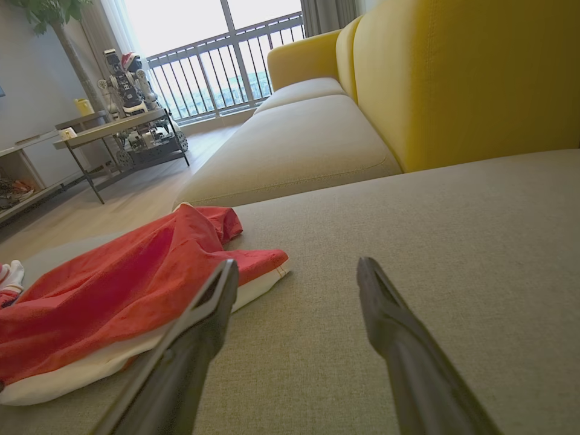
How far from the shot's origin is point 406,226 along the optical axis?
0.31 meters

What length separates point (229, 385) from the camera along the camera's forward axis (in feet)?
0.67

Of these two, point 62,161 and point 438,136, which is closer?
point 438,136

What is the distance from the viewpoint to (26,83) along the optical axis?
7.541 feet

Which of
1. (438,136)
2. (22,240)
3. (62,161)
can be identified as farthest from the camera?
(62,161)

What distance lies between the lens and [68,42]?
99.72 inches

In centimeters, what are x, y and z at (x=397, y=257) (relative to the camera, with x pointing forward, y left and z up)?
(27.1, -9.8, -3.6)

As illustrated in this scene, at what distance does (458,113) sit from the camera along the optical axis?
0.50 meters

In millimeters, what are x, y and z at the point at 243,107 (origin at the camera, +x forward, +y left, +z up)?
(3395, 520, 1246)

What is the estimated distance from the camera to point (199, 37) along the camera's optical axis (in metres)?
3.10

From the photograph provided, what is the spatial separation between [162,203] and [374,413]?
170.5 cm

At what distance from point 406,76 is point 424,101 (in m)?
0.06

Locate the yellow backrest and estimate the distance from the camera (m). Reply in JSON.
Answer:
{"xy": [480, 78], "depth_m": 0.468}

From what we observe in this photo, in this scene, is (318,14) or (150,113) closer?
(150,113)

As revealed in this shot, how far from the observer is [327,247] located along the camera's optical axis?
0.31m

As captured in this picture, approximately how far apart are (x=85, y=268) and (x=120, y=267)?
0.06 meters

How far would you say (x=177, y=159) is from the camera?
97.84 inches

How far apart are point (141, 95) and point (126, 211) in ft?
4.13
